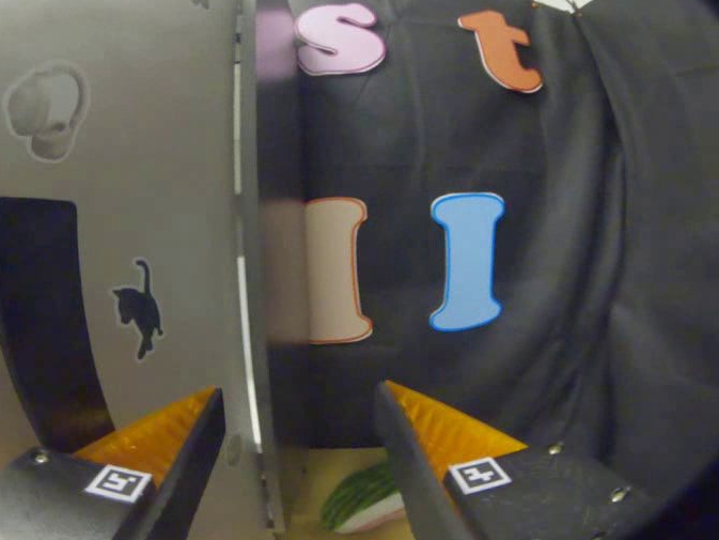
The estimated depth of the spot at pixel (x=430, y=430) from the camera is 10.8 centimeters.
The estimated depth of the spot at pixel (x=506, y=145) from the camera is 64.4 centimeters.
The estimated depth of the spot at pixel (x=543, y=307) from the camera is 71.1 centimeters.
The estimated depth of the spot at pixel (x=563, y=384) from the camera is 76.5 centimeters.
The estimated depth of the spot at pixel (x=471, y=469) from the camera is 7.6 centimeters.
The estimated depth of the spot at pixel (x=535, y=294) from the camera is 70.5 centimeters.
